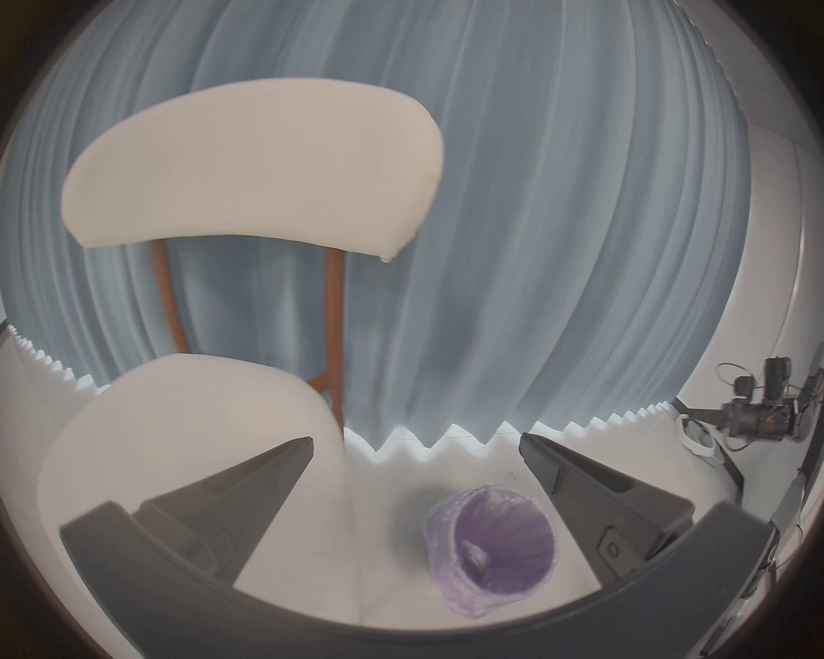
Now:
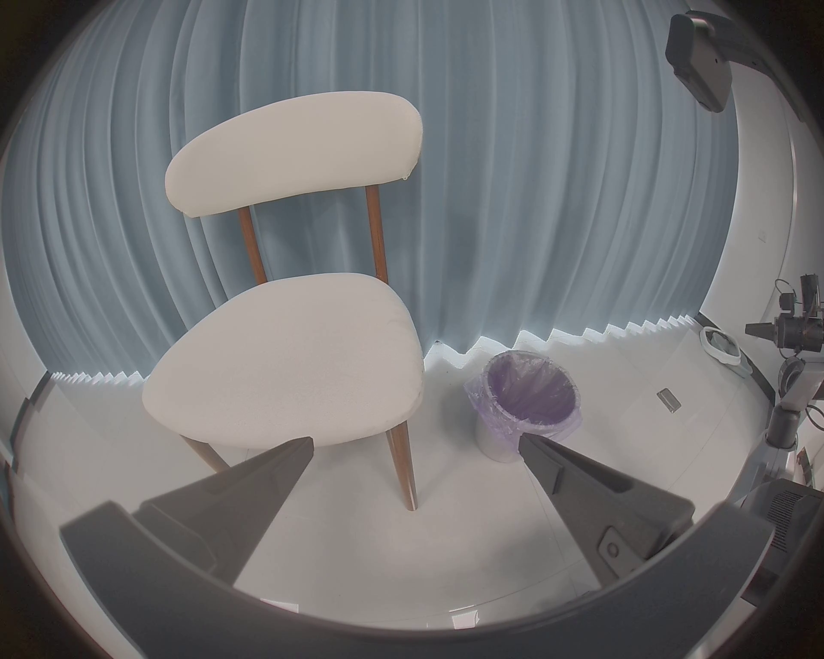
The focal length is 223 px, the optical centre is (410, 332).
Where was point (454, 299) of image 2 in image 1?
[430, 391]
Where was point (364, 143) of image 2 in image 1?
[319, 175]
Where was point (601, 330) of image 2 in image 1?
[585, 423]
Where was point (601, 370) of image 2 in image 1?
hidden
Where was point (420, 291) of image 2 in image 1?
[388, 383]
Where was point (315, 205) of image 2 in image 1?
[262, 249]
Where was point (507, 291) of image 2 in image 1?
[495, 386]
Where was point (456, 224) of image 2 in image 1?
[451, 306]
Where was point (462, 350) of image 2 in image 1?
[429, 443]
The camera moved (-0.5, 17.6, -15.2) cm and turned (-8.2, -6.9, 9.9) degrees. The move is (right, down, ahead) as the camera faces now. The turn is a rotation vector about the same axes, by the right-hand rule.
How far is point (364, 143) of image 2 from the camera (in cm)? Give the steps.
Same point in image 1: (319, 175)
Lens distortion: too large to triangulate
Estimated depth ~ 30.0 cm
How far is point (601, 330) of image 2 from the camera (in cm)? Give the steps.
Same point in image 1: (585, 423)
Lens distortion: too large to triangulate
Estimated depth ~ 95.5 cm
